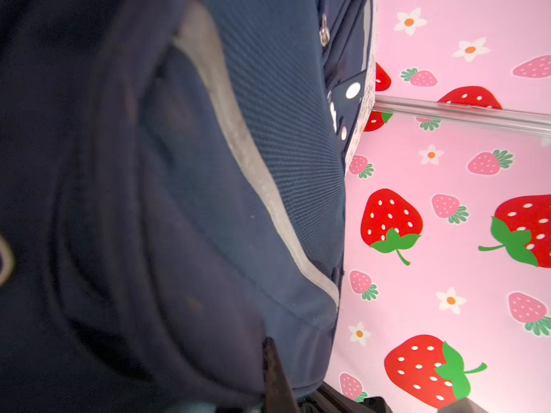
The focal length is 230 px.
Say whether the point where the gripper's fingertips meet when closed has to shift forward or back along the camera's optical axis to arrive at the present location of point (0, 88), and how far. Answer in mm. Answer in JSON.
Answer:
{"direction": "back", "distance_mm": 48}

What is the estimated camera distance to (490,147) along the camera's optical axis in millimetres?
704

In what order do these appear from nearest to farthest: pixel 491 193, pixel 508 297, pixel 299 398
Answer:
pixel 299 398, pixel 508 297, pixel 491 193

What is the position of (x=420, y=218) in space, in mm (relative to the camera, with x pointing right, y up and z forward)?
(431, -35, 729)

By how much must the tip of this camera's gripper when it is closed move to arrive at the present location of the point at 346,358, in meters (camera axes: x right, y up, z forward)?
(0.228, -0.392, 0.631)

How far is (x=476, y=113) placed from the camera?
0.712m

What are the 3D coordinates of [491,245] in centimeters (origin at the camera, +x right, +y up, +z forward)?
(56.8, -9.9, 65.6)

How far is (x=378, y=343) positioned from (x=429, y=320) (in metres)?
0.152

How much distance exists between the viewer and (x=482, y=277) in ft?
2.129

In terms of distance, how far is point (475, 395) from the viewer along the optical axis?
0.603 m

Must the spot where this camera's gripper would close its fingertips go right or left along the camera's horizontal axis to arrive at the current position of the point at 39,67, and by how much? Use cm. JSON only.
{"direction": "left", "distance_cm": 4.0}

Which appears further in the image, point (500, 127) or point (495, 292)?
point (500, 127)

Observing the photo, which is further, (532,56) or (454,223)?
(454,223)

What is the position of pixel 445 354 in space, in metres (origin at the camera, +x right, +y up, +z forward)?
(0.453, -0.373, 0.641)

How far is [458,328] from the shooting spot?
0.643 metres

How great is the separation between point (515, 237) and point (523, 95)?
0.328 metres

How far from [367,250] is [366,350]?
284mm

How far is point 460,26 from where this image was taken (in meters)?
0.526

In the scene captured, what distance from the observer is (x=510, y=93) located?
2.074ft

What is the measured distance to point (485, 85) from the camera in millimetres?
634

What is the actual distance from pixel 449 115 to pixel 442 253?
0.384 metres

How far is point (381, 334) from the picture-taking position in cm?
70.2

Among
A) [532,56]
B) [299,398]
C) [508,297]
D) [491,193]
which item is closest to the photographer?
[299,398]

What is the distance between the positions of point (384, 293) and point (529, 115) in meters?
0.570

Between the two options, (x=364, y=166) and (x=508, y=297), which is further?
(x=364, y=166)

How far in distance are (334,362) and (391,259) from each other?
13.92 inches

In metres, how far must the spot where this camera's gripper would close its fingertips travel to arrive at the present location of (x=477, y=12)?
0.687
